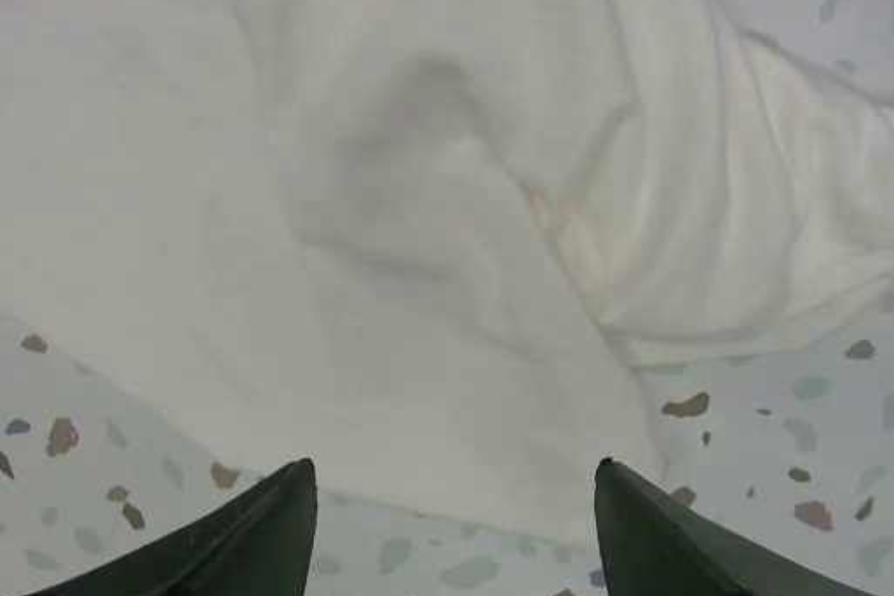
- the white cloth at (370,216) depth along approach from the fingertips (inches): 5.2
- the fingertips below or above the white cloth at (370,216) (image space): below
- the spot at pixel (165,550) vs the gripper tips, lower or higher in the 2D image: lower
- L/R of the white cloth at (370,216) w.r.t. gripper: left
